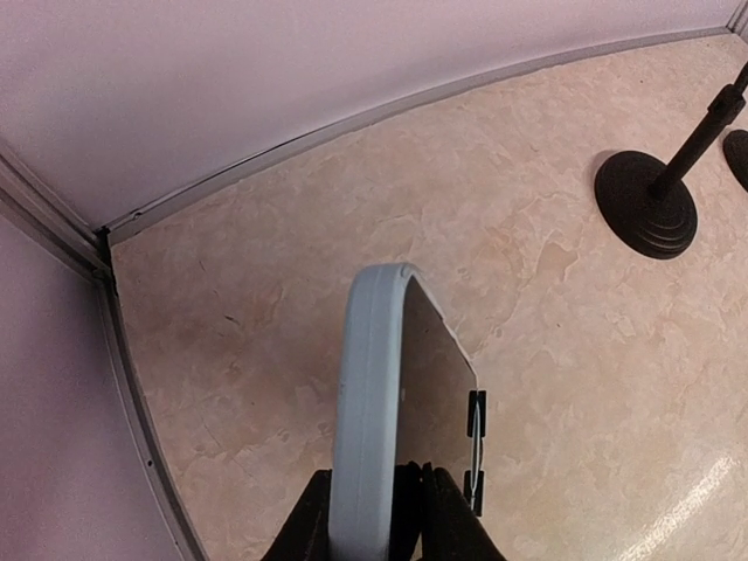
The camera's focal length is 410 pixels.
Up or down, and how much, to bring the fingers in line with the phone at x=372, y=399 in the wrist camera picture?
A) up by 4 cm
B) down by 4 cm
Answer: A) up by 4 cm
